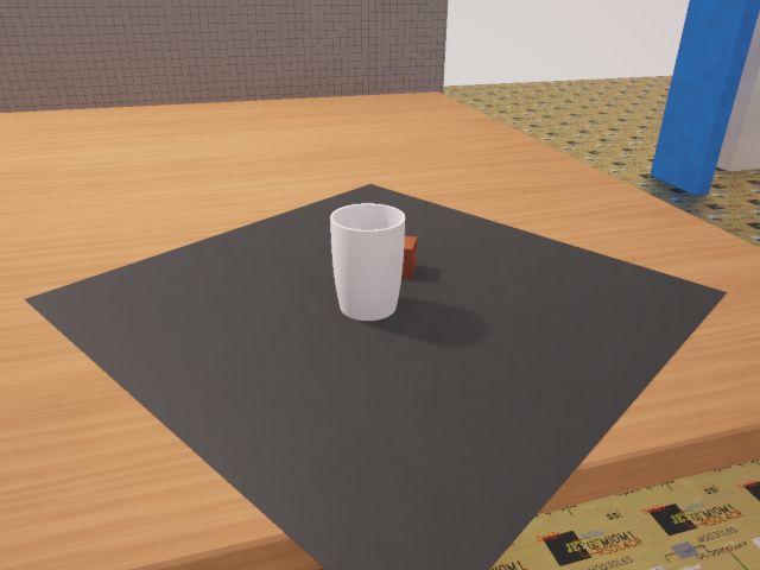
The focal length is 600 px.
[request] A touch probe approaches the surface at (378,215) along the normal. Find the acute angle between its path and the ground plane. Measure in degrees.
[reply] 0°
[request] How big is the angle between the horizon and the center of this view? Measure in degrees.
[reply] 28°
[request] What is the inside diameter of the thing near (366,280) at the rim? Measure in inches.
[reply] 1.9 inches
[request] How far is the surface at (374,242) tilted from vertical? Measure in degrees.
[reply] 0°
